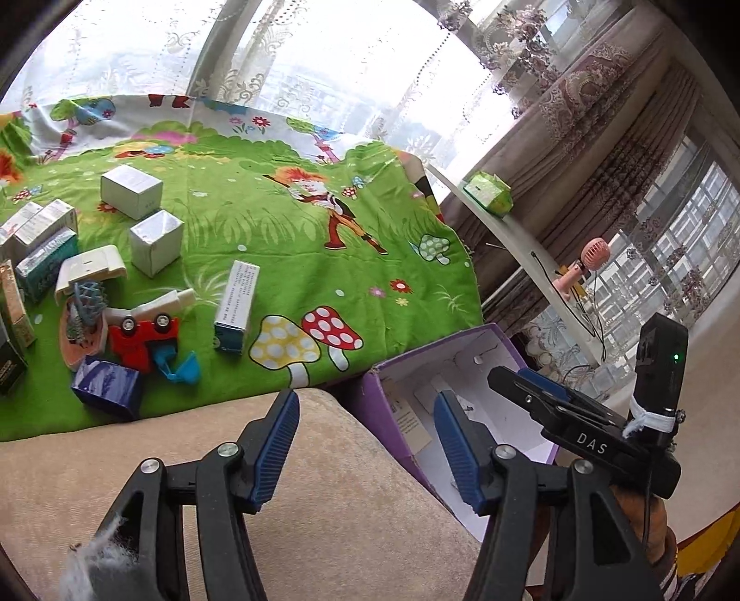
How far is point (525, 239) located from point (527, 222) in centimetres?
42.8

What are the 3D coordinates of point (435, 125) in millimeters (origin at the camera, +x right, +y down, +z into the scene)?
(215, -585, 698)

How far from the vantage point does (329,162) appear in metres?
0.56

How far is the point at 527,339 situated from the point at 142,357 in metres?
1.91

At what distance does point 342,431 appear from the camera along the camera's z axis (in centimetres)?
17.9

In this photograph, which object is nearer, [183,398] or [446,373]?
[183,398]

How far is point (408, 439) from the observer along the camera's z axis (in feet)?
1.00

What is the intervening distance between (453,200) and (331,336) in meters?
0.93

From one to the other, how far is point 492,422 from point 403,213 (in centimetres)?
42.7

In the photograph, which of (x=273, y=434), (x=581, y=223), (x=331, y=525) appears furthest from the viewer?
(x=581, y=223)

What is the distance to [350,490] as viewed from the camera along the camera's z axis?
134 mm

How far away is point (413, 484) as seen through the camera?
0.17 metres

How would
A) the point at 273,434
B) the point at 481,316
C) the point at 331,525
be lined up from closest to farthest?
the point at 273,434, the point at 331,525, the point at 481,316

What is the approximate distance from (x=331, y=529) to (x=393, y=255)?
39.1cm

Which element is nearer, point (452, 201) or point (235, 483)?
point (235, 483)

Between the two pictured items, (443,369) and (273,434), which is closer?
(273,434)

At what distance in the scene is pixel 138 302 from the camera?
7.26 inches

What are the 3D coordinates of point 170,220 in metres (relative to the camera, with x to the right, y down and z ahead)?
(-0.175, -0.090, 0.202)

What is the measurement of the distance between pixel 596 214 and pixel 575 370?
89.1 centimetres

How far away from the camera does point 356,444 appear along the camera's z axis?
0.569ft

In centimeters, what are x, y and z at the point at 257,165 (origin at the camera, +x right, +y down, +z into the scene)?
(-19.4, -27.9, 43.7)

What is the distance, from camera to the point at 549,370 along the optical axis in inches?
58.41

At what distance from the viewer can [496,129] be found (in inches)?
31.03
